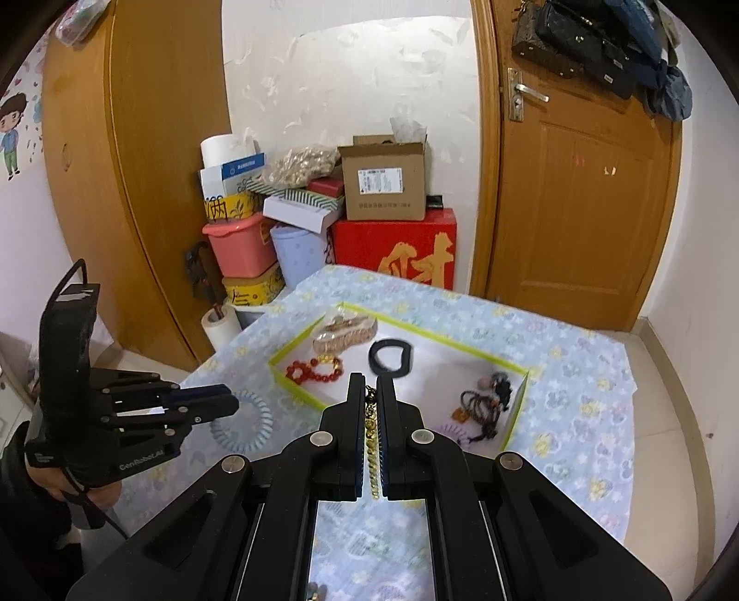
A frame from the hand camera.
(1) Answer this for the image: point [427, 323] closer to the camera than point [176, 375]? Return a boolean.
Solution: True
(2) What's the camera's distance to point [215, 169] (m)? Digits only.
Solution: 0.741
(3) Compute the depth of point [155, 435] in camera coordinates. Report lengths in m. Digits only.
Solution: 0.125
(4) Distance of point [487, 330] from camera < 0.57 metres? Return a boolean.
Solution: True
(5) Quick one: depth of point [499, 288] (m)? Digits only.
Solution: 1.038
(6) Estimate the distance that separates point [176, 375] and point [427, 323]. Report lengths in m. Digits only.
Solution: 1.123
